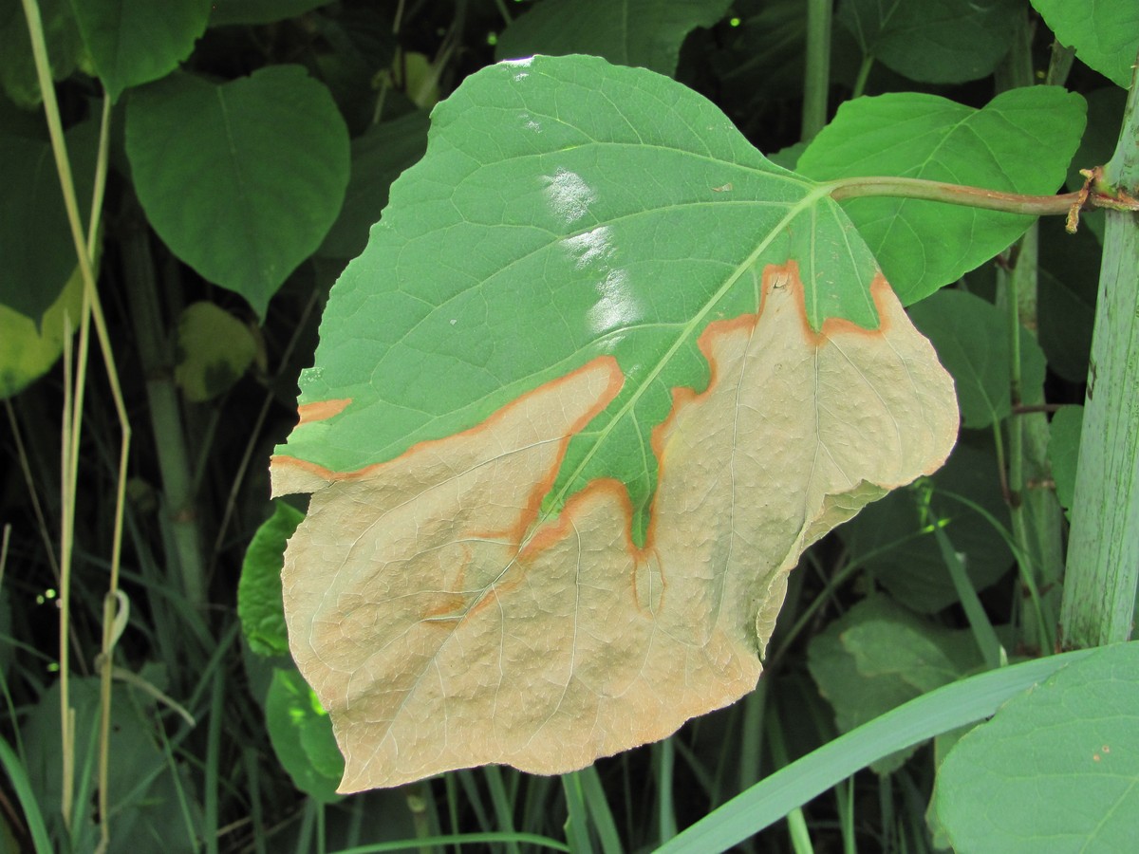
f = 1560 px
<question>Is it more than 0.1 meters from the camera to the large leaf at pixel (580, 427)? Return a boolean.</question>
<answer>true</answer>
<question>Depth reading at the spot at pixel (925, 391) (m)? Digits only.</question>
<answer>0.244</answer>
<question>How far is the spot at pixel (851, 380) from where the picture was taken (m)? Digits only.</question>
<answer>0.249</answer>
